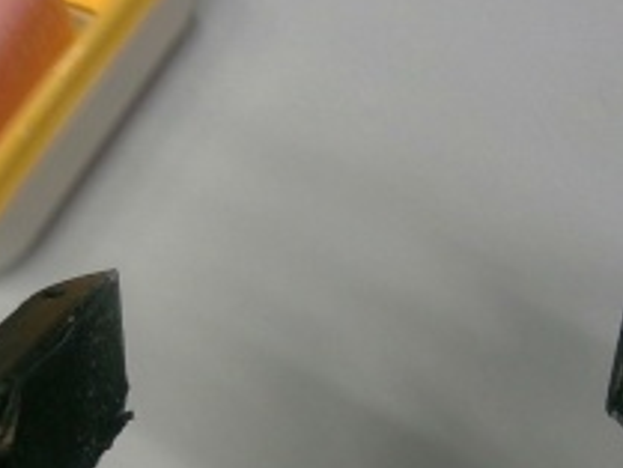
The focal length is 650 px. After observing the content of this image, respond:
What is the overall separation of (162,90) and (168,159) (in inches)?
1.12

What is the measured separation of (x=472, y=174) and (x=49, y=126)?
0.408ft

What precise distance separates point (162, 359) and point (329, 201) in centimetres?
6.9

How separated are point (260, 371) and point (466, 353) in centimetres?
5.7

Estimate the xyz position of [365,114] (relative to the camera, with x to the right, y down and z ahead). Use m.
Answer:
(0.017, -0.038, 0.214)

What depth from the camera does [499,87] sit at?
0.214 metres

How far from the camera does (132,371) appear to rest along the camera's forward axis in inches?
7.19

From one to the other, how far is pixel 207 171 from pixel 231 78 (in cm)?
3.7

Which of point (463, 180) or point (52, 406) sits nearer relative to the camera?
point (52, 406)

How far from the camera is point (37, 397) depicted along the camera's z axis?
7.0cm

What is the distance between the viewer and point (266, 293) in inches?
7.45

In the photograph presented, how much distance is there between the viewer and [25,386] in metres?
0.068

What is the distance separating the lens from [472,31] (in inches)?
8.90

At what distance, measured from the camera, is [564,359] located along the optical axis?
0.172 metres

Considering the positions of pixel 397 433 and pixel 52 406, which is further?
pixel 397 433

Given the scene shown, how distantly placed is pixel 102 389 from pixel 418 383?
0.105 meters

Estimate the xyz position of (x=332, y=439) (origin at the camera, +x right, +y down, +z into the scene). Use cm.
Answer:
(0.5, 5.5, 16.8)

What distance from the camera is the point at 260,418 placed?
17.3cm

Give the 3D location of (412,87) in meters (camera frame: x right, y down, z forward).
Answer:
(0.033, -0.048, 0.217)

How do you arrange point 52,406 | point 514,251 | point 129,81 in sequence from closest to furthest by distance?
point 52,406, point 514,251, point 129,81

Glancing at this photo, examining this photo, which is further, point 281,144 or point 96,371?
point 281,144

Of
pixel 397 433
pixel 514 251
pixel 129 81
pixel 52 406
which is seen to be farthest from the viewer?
pixel 129 81

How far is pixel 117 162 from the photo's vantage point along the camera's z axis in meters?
0.215
